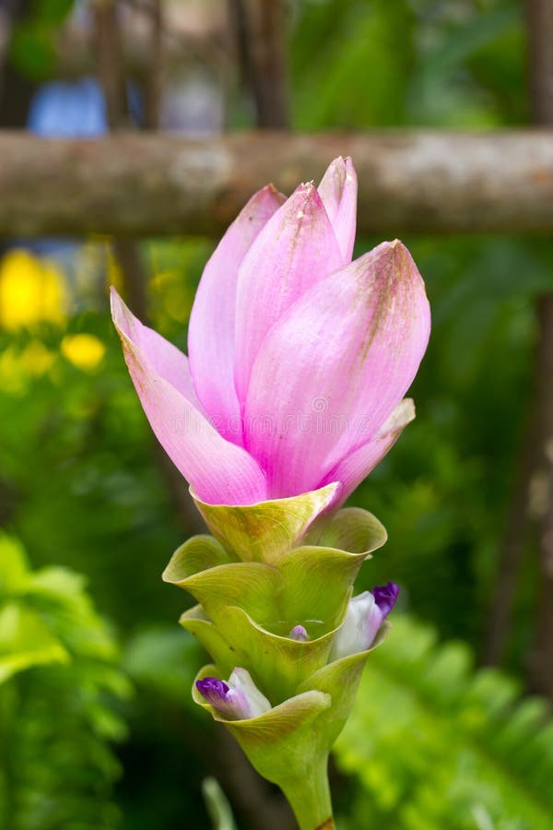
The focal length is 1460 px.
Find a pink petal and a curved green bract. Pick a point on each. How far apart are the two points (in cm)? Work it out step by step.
Pink petal: pixel (223, 315), depth ≈ 32.4 cm
Curved green bract: pixel (265, 524), depth ≈ 29.8 cm
Difference across the image ≈ 4.5 cm
Depth difference = 32.4 − 29.8 = 2.6 cm
Straight-line distance = √(difference across the image² + depth difference²) = √(4.5² + 2.6²) = 5.2 cm
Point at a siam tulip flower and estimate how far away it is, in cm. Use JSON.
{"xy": [286, 352], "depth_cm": 29.2}
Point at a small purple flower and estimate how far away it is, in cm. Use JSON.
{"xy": [364, 620], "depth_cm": 31.9}
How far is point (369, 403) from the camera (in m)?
0.298
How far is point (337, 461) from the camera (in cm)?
30.6
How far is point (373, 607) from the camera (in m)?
0.320
